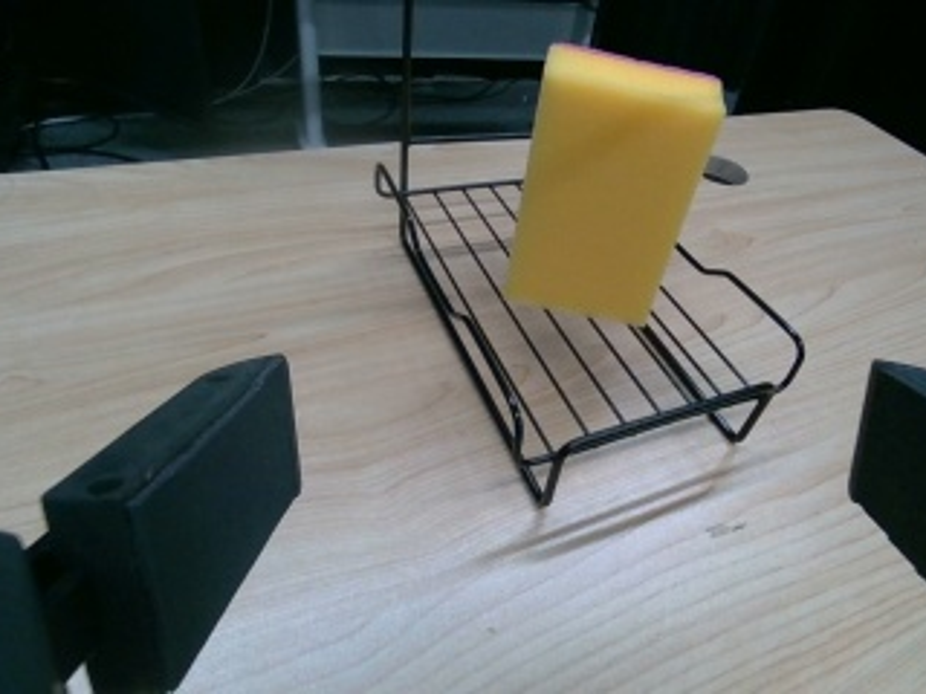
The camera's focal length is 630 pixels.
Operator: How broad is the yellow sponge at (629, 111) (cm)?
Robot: 6.7 centimetres
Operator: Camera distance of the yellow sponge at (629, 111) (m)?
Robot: 0.234 metres
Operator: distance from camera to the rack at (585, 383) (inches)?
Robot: 12.5 inches
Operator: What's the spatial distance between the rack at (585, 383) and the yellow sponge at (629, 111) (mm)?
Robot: 136 millimetres
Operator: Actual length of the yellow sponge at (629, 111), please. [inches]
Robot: 4.3 inches
